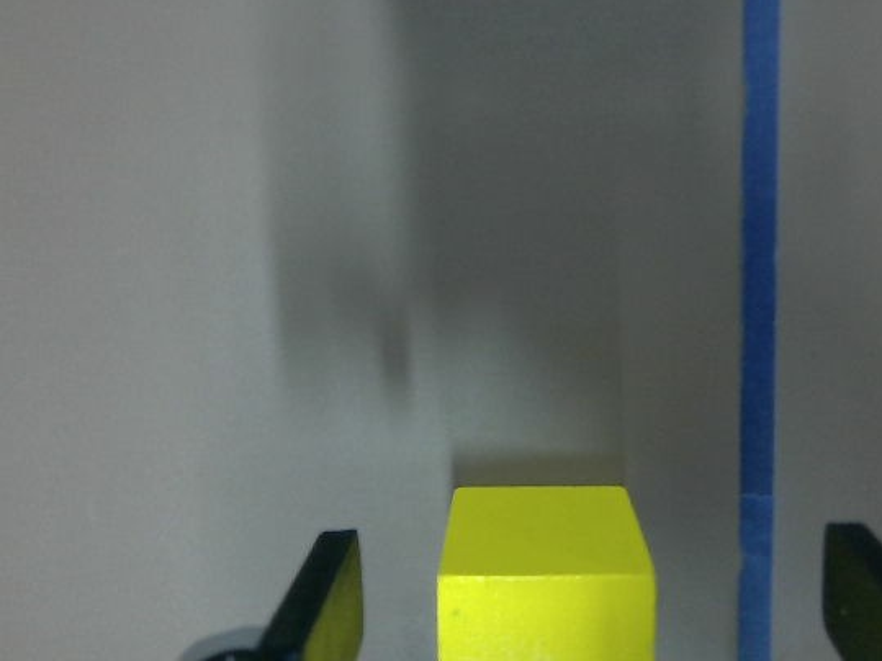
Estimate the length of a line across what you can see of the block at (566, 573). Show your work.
Real size ≈ 4.9 cm
Edges: (439, 573), (653, 573)
Apparent size = 653 − 439 = 214 px
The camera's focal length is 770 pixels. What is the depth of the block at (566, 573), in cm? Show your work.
Distance from the camera = focal length × real size ÷ apparent size = 770 × 4.9 ÷ 214 = 17.6 cm
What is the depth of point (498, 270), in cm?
21.2
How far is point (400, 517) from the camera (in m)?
0.222
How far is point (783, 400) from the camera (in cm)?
21.9
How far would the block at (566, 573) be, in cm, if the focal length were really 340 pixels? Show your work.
Distance from the camera = focal length × real size ÷ apparent size = 340 × 4.9 ÷ 214 = 7.8 cm
